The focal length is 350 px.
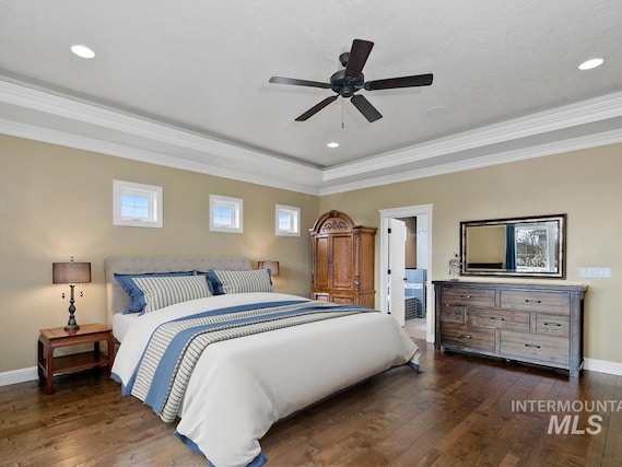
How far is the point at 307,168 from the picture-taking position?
603 centimetres

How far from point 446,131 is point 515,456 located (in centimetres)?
354

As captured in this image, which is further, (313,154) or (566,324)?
(313,154)

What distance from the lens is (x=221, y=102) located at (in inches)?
141

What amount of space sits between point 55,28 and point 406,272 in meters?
7.34

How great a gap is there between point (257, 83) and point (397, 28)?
1.32 metres

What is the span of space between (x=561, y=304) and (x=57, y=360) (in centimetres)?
551

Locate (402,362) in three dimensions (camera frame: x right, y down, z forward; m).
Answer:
(1.00, 1.41, 3.88)

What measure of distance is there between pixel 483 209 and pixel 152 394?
15.1 ft

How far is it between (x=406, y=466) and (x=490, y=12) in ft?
9.71

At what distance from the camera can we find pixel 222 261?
5.16 m

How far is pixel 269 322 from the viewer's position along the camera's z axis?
311 centimetres

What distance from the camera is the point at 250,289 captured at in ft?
15.3

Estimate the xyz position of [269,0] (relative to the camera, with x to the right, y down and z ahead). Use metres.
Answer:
(-0.26, -1.46, 2.19)

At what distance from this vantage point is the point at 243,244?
5.66m

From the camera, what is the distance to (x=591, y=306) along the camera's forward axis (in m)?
4.16

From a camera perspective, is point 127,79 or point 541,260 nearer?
point 127,79

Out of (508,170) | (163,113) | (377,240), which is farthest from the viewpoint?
(377,240)

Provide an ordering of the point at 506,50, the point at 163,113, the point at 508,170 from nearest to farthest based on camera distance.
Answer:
1. the point at 506,50
2. the point at 163,113
3. the point at 508,170

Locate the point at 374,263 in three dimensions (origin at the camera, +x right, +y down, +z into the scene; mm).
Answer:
(1105, 520, 6218)

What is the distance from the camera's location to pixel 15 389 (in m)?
3.28

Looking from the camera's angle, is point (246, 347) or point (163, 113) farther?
point (163, 113)

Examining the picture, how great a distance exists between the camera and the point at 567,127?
3884mm
